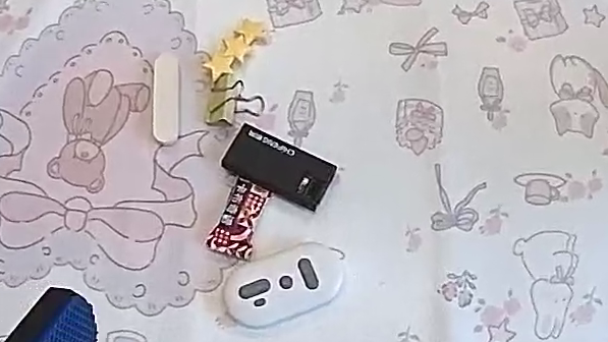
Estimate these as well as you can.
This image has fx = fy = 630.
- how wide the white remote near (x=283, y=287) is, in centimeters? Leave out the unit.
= 4.1
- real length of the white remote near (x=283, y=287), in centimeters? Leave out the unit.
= 7.9
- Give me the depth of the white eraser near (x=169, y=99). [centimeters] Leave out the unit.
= 41.1
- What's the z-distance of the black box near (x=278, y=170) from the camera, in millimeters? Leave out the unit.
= 395
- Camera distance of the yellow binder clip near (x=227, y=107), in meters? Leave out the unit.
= 0.410
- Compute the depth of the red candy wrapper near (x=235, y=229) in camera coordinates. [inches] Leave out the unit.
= 15.0
